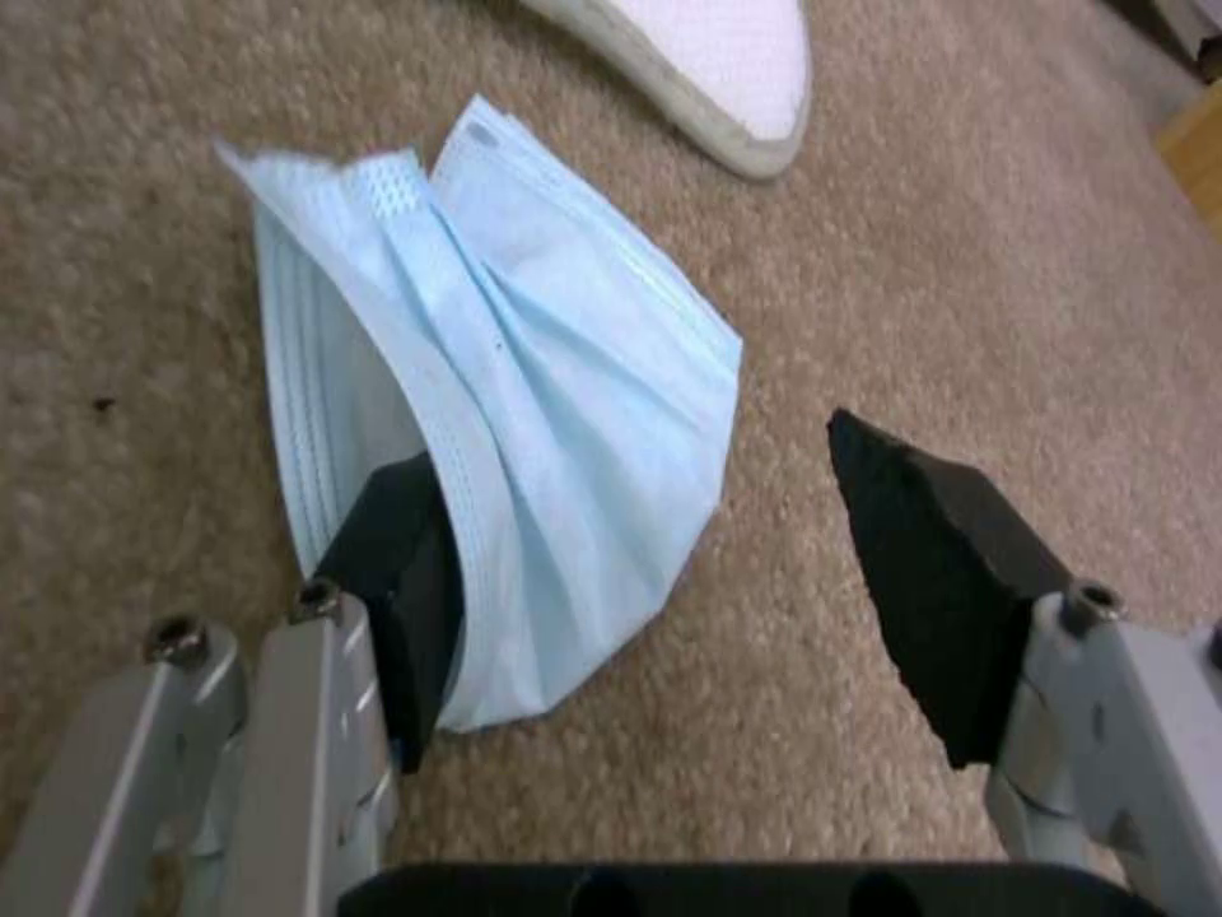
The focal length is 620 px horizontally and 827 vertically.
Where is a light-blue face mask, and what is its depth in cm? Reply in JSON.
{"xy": [481, 316], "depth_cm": 11.4}
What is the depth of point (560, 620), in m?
0.111
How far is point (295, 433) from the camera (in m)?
0.105
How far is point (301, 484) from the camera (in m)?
0.105
